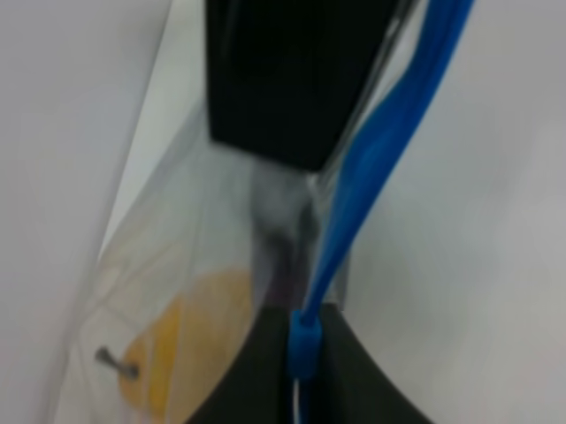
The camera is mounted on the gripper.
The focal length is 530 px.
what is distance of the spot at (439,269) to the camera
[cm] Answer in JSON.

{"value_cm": 16.3}

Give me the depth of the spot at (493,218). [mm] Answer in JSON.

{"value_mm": 154}

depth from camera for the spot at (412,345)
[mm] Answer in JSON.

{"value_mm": 166}

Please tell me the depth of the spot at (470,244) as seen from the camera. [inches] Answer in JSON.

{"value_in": 6.2}

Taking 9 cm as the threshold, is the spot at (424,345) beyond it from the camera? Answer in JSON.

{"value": true}

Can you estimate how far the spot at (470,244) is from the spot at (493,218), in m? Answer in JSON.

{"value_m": 0.010}

